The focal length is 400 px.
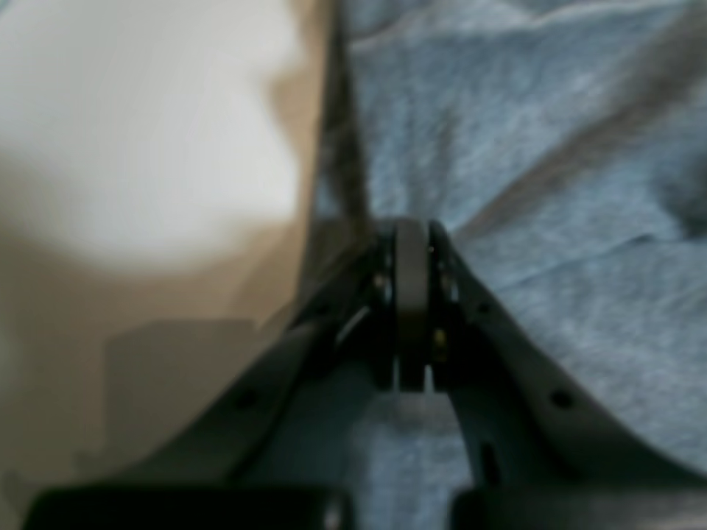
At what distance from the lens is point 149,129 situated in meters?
0.14

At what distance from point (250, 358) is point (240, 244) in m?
0.04

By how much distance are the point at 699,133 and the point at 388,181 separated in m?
0.09

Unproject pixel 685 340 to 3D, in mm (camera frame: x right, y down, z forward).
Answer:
(105, 24, 113)

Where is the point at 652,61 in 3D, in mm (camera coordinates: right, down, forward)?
(93, -64, 113)

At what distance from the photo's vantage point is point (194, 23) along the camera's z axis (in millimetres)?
138

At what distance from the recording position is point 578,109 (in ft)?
0.39

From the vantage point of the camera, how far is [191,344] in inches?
5.40

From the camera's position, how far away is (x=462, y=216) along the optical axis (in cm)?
12.0

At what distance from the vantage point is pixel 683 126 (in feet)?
0.35

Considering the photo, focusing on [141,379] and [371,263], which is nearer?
[371,263]

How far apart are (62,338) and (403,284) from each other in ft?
0.39

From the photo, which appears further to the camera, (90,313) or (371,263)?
(90,313)

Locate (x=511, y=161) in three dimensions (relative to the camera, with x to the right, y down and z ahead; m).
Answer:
(0.050, -0.032, 0.120)

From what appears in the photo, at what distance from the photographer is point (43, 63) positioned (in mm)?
146

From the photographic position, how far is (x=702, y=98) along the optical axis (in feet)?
0.34

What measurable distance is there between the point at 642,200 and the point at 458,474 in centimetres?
10.0

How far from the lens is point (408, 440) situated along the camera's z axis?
0.12 m

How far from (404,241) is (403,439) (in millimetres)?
59

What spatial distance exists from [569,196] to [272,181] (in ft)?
0.30
